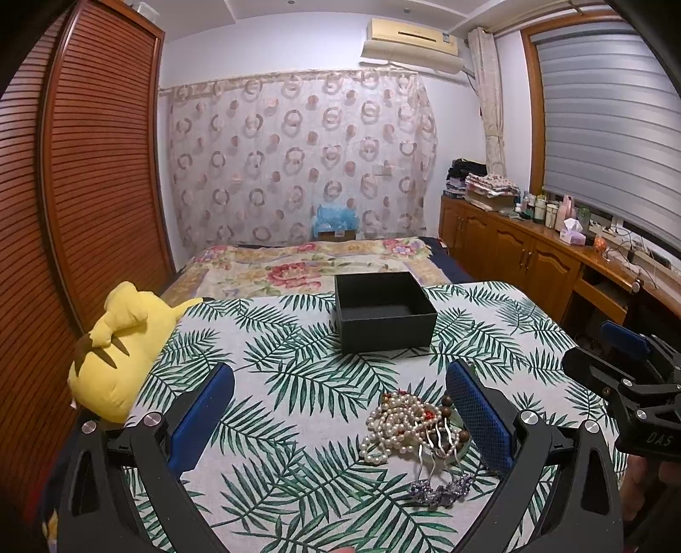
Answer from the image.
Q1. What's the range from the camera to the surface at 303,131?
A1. 1.813 m

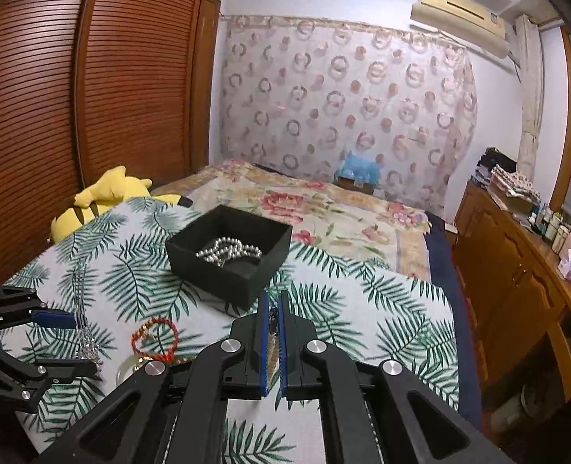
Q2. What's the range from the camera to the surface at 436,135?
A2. 1.593 m

